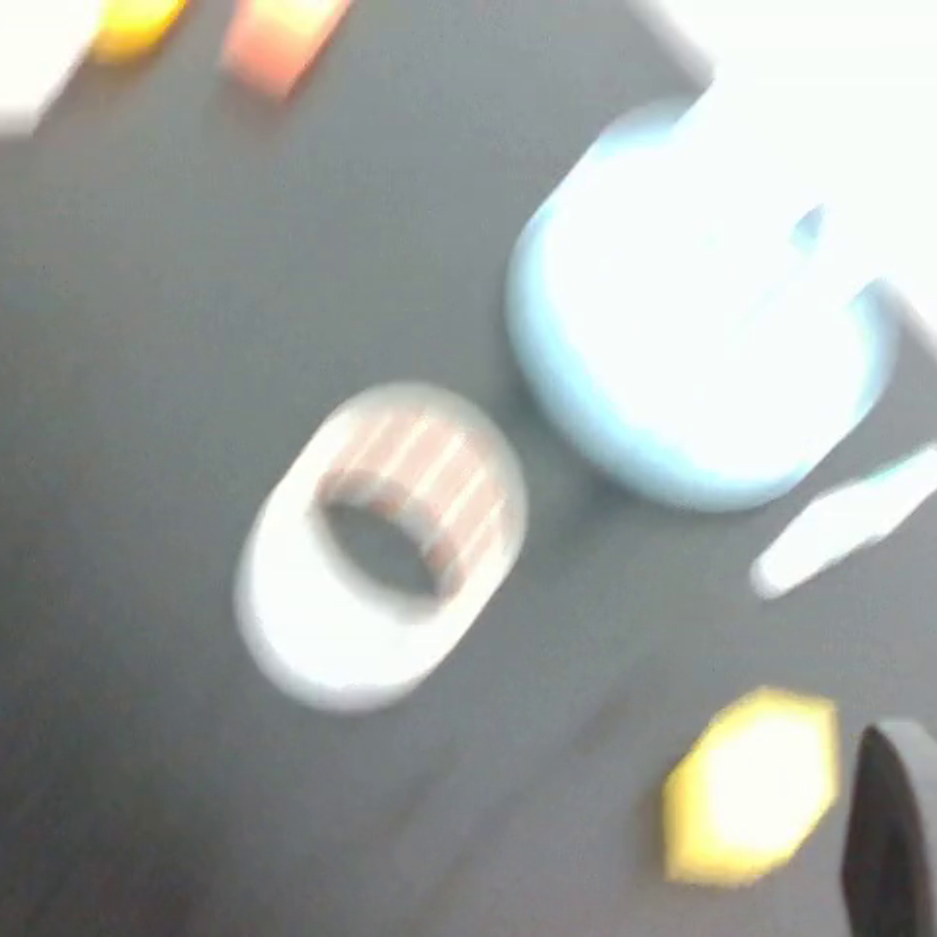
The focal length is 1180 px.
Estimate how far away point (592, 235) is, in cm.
61.6
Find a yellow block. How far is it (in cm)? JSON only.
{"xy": [754, 789], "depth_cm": 47.4}
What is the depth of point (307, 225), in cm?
56.7
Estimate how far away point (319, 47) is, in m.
0.618
